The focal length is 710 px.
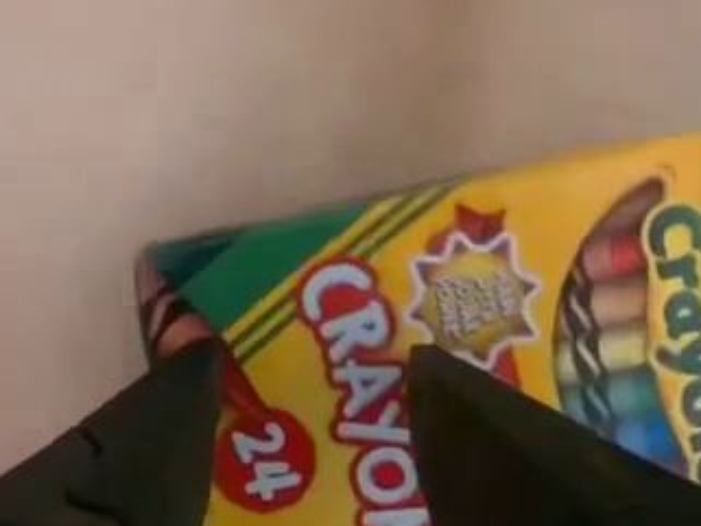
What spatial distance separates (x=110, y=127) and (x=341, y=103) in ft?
0.143

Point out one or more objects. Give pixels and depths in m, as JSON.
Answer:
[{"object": "yellow-green crayon box", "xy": [514, 234], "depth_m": 0.115}]

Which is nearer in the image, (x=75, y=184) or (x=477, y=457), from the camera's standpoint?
(x=477, y=457)

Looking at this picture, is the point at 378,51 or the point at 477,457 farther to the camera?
the point at 378,51

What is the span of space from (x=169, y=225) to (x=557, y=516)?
0.087m

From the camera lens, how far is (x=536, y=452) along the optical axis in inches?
2.91

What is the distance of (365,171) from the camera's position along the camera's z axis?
5.37 inches

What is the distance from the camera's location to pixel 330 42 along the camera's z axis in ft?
0.439

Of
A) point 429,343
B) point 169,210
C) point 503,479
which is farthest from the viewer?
point 169,210

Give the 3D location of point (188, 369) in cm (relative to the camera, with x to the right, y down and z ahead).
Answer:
(-2.1, 1.4, 9.1)

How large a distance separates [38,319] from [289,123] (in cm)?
6.0

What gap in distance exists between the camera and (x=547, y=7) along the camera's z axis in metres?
0.142

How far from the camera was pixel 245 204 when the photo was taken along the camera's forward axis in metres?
0.132

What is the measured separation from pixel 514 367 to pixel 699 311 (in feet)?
0.105

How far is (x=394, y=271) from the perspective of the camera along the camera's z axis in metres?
0.112

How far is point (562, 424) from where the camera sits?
0.270ft

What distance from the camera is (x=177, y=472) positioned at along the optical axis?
0.075 metres

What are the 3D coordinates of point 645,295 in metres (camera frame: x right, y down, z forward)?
(0.046, 0.005, 0.119)
